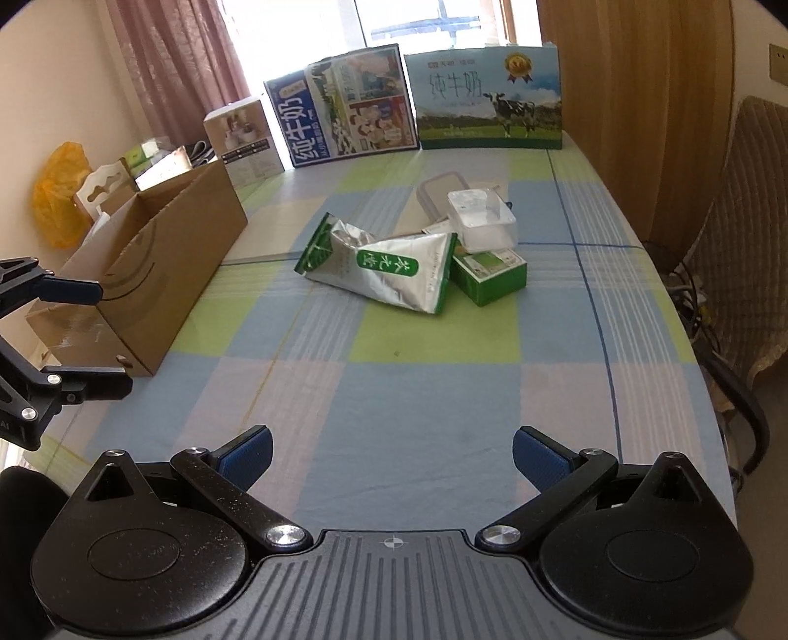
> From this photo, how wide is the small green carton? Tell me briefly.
I'd estimate 7.5 cm.
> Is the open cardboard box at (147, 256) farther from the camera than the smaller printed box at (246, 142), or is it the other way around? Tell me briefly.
That's the smaller printed box.
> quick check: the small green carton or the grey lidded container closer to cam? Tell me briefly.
The small green carton is closer to the camera.
